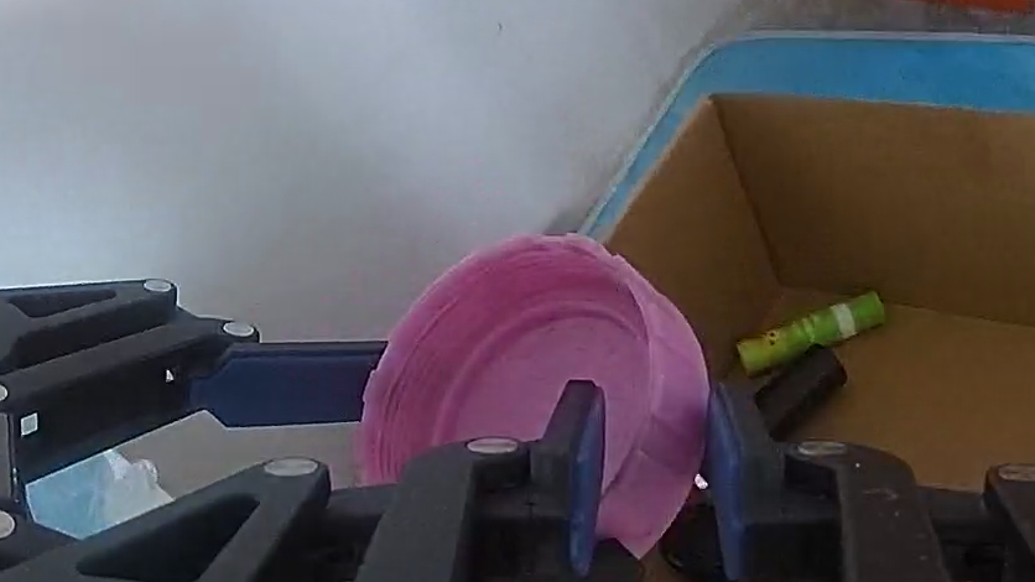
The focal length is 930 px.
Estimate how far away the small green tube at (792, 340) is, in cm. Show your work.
Actual span ~ 6.7 cm
Opposite edges: (740, 360), (883, 306)
Apparent span = sqrt((883 - 740)**2 + (360 - 306)**2) = 153 px
Depth = focal length * actual span / apparent span = 930 * 6.7 / 153 = 40.7 cm
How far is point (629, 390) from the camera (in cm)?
16.2
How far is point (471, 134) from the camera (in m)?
1.12
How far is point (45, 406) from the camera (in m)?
0.14
